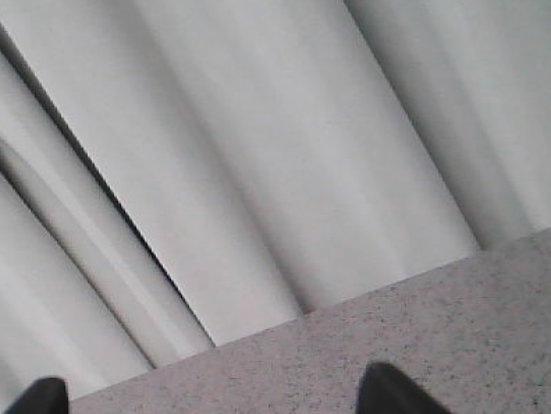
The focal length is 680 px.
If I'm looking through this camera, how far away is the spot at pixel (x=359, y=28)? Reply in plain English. The spot at pixel (x=359, y=28) sits about 0.548 meters away.
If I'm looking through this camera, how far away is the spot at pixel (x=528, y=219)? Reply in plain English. The spot at pixel (x=528, y=219) sits about 0.586 meters away.
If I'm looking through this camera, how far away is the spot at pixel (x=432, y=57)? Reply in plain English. The spot at pixel (x=432, y=57) sits about 0.544 meters away.
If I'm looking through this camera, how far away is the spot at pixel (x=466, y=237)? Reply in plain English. The spot at pixel (x=466, y=237) sits about 0.596 meters away.
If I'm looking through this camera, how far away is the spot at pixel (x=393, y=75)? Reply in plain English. The spot at pixel (x=393, y=75) sits about 0.560 meters away.
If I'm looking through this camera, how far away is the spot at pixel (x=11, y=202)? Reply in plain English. The spot at pixel (x=11, y=202) sits about 0.636 meters away.
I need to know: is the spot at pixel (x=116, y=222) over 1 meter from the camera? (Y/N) N
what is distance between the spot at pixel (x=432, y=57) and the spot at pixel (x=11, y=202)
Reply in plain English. 0.398 meters or so.
